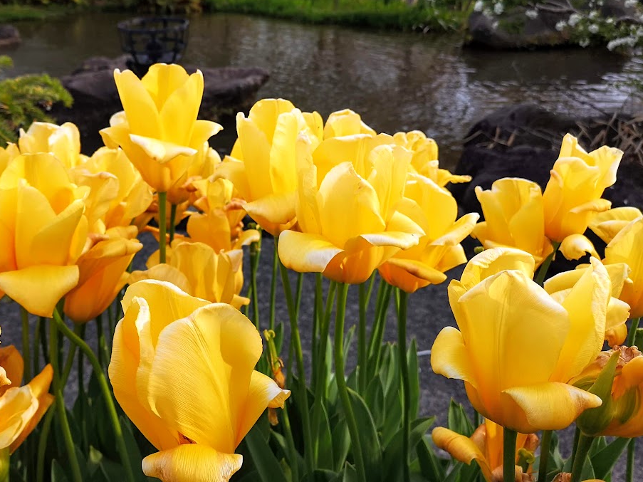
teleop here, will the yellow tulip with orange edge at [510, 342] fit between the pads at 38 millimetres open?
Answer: no
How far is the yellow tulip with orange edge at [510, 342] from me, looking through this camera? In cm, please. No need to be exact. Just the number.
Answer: 38
